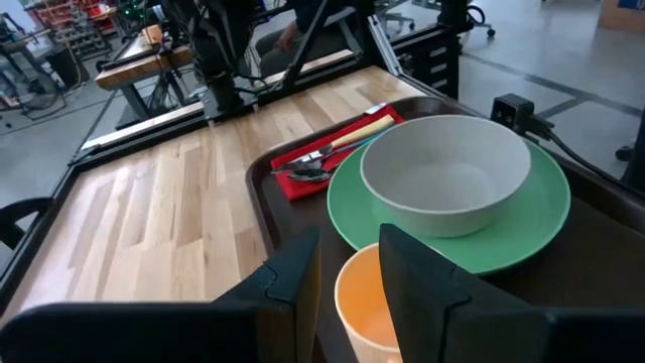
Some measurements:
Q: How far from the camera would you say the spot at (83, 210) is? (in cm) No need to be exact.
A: 60 cm
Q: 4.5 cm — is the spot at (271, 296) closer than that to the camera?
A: no
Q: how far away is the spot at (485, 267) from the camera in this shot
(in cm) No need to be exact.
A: 30 cm
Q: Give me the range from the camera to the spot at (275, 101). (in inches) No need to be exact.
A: 30 in
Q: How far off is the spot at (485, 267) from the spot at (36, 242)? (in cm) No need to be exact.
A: 67 cm
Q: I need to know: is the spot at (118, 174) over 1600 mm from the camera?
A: no
